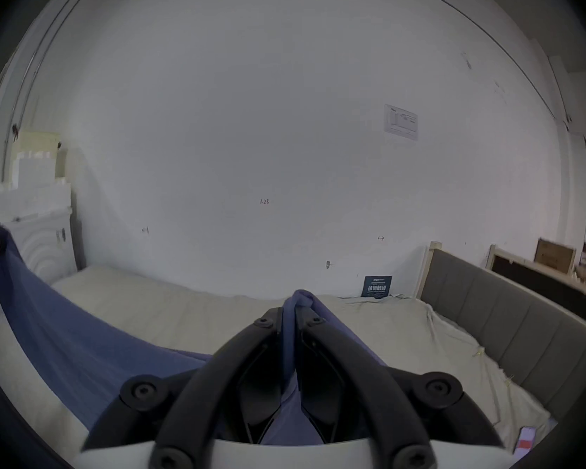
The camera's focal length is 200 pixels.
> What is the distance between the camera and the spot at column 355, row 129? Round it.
around 86 cm
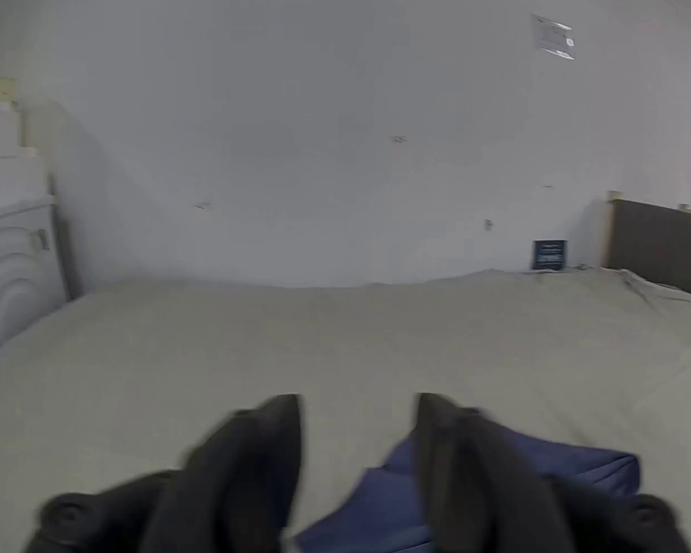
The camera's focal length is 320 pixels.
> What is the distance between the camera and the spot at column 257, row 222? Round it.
around 100 cm
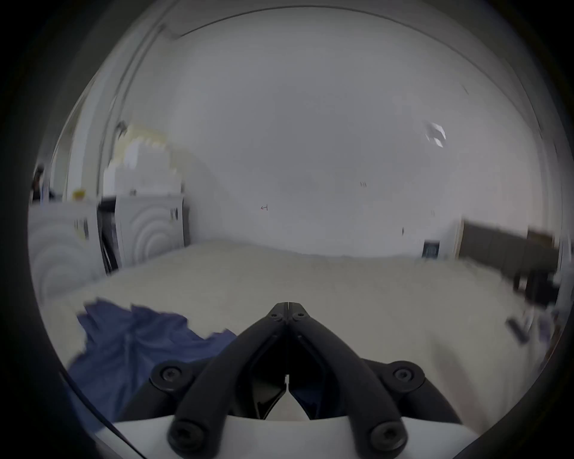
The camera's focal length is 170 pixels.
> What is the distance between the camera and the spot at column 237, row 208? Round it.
around 114 cm
